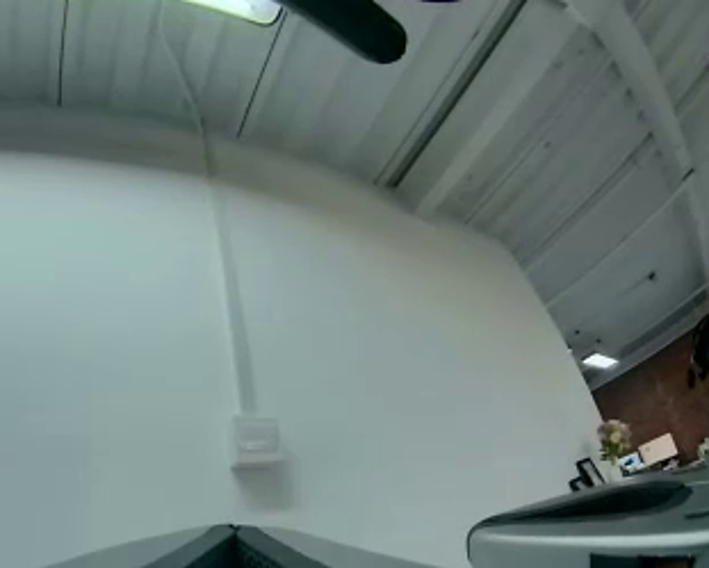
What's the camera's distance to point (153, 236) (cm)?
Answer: Around 72.1 cm.
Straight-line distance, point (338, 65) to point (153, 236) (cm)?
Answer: Just about 97.3 cm.
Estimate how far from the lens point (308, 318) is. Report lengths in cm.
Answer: Roughly 83.0 cm from the viewpoint.
